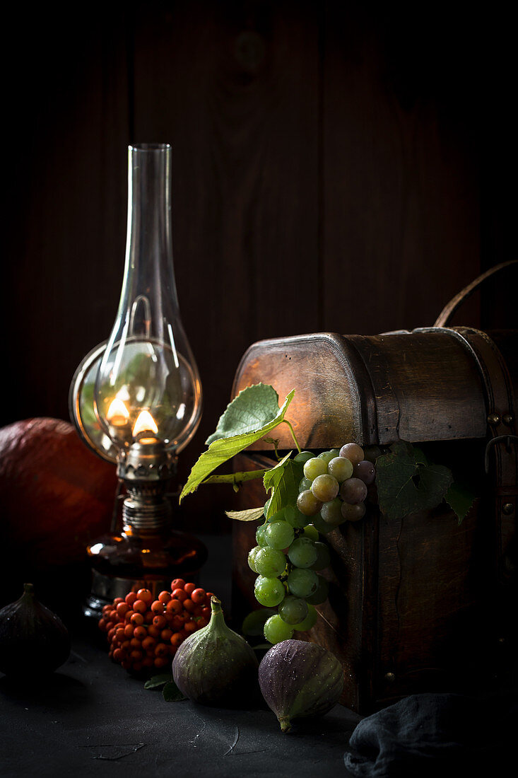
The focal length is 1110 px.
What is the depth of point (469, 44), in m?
0.90
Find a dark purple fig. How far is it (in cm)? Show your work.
Position in the image: (216, 665)
Endpoints: (210, 597), (230, 706)
Apparent size = √((230 - 210)² + (706 - 597)²) = 111 px
Real size ≈ 5.9 cm
Distance from the camera = focal length × real size / apparent size = 1110 × 5.9 / 111 = 59.0 cm
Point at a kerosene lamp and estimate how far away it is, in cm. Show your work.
Position in the image: (140, 397)
Endpoints: (136, 588), (148, 144)
Apparent size = √((148 - 136)² + (588 - 144)²) = 444 px
Real size ≈ 29.8 cm
Distance from the camera = focal length × real size / apparent size = 1110 × 29.8 / 444 = 74.5 cm
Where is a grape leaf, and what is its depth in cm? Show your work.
Position in the image: (232, 443)
Endpoints: (179, 499), (294, 389)
Apparent size = √((294 - 179)² + (499 - 389)²) = 159 px
Real size ≈ 8.8 cm
Distance from the camera = focal length × real size / apparent size = 1110 × 8.8 / 159 = 61.4 cm
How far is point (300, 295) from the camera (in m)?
0.94
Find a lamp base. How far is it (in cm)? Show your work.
Position in the image: (140, 565)
Endpoints: (92, 581), (203, 544)
Apparent size = √((203 - 92)² + (581 - 544)²) = 117 px
Real size ≈ 7.5 cm
Distance from the camera = focal length × real size / apparent size = 1110 × 7.5 / 117 = 71.2 cm
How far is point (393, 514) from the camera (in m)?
0.57
